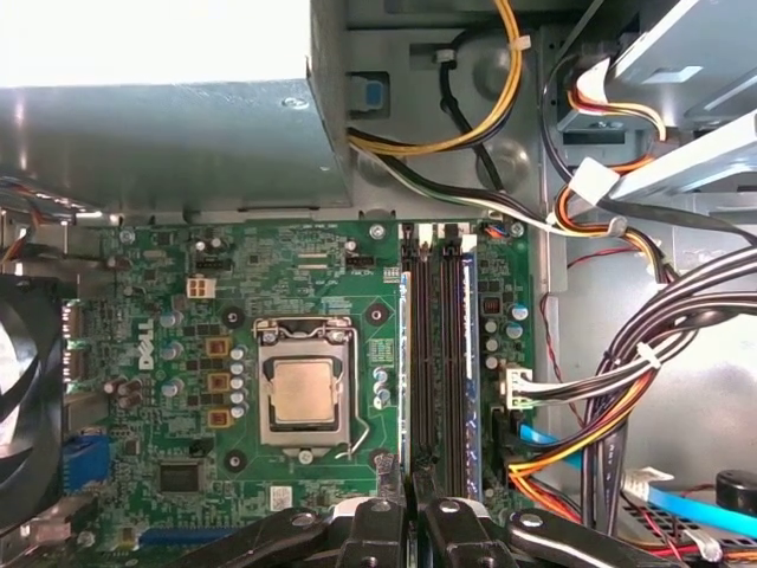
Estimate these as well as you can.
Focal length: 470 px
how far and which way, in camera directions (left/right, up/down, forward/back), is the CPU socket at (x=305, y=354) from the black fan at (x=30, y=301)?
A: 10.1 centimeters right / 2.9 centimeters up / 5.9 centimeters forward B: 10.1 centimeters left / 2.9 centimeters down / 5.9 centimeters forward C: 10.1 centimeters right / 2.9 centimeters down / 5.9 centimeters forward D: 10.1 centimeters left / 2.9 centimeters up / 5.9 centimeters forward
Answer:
C
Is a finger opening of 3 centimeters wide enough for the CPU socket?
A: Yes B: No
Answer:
B
